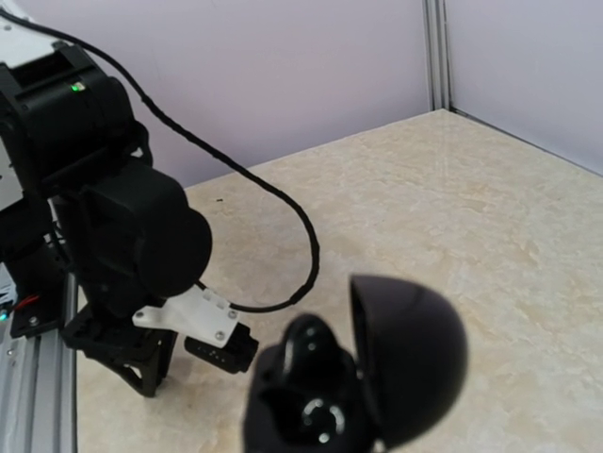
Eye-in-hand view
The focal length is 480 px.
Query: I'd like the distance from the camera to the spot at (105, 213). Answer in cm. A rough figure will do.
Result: 28 centimeters from the camera.
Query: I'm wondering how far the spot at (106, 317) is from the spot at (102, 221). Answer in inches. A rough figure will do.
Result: Roughly 4 inches in a straight line.
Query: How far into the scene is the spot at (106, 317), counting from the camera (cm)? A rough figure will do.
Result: 35 centimeters, roughly.
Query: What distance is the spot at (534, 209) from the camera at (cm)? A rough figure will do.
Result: Maybe 56 centimeters.
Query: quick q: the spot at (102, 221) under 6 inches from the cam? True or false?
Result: False
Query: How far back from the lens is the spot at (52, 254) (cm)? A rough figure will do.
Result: Close to 60 centimeters.
